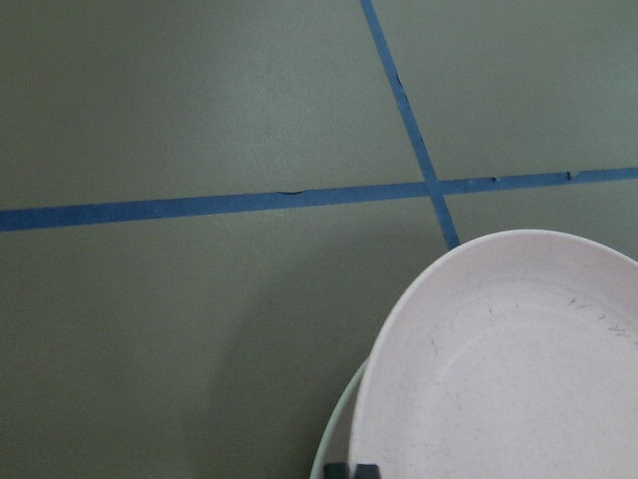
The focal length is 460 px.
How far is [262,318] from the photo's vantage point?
222mm

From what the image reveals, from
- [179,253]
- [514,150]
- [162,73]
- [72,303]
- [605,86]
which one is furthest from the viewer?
[605,86]

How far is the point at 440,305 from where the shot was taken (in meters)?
0.207

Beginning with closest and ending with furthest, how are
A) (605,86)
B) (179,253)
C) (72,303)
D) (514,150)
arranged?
1. (72,303)
2. (179,253)
3. (514,150)
4. (605,86)

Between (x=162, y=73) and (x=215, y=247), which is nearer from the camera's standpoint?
(x=215, y=247)

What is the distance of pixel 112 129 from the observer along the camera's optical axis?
230 mm

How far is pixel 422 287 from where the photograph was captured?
196 millimetres

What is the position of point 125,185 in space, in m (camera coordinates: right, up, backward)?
(-0.093, 0.027, -0.222)

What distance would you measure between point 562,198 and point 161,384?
288 millimetres

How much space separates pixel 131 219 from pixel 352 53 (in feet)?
0.597

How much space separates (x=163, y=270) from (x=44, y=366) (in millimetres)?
60

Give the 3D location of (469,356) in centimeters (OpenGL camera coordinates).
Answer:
(6.9, -5.3, -21.6)

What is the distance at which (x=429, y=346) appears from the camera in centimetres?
20.7

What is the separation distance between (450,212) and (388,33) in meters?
0.138

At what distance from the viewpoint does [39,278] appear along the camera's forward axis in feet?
0.640

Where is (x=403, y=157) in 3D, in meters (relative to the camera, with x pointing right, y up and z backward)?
(0.052, 0.053, -0.290)

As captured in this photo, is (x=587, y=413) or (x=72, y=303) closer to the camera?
(x=72, y=303)

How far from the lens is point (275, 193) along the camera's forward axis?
249 millimetres

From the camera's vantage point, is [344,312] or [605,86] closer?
[344,312]

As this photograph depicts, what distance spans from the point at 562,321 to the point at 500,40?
244mm

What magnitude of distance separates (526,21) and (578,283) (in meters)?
0.267

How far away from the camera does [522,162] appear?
327 mm

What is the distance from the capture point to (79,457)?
17.8 centimetres
